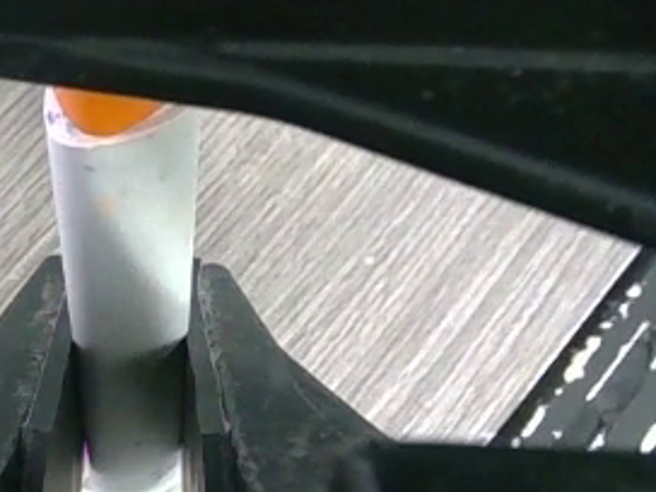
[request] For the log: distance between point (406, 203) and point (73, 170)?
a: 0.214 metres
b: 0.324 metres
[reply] a: 0.214 metres
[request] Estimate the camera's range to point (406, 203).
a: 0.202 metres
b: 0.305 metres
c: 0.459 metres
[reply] b: 0.305 metres
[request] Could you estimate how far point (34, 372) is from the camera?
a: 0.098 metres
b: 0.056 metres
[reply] a: 0.098 metres
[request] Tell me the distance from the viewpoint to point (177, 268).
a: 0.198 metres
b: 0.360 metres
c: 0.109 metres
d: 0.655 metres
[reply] c: 0.109 metres
